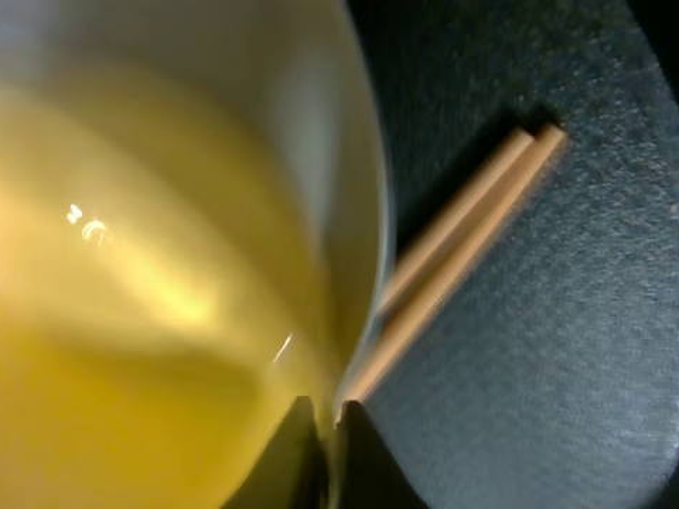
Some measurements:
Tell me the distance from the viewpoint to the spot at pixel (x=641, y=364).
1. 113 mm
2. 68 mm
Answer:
1
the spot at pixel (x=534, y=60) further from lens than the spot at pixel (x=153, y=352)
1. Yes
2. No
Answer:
2
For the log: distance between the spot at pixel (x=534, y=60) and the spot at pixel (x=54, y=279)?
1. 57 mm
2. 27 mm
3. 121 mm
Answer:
3
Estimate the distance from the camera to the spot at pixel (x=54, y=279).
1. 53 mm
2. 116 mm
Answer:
2
